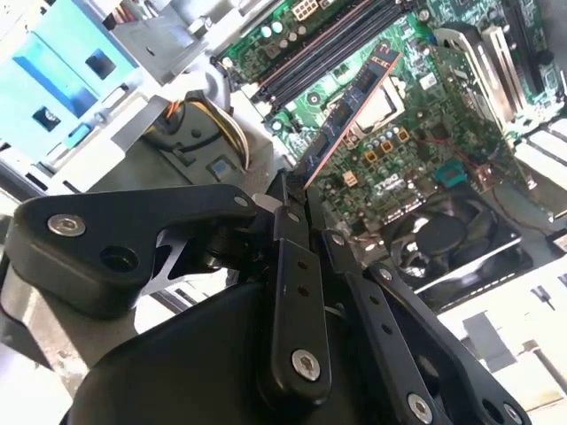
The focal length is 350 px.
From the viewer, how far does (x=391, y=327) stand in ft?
0.269

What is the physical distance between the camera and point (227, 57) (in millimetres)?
308

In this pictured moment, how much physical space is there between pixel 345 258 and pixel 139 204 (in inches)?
2.47

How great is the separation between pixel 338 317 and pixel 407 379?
0.93 inches

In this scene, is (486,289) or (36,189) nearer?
(36,189)

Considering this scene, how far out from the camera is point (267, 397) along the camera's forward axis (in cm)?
6.0

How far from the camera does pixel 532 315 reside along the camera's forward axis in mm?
518

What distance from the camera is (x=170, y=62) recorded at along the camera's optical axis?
0.208m

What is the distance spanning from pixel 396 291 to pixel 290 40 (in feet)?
0.823

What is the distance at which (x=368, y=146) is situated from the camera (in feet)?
1.144

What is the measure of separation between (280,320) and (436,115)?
33.3cm

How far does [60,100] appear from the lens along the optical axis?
0.569 feet

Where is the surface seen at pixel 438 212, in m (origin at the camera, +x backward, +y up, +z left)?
(-0.316, -0.001, -0.142)

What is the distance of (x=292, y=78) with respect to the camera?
12.30 inches

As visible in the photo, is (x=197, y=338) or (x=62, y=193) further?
(x=62, y=193)

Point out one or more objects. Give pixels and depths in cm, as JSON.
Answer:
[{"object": "cooling fan", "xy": [435, 240], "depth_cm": 29.7}]

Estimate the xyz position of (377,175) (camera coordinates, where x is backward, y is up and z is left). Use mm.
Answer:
(-375, 39, -102)

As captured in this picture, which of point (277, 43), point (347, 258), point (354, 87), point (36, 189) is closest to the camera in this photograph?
point (347, 258)
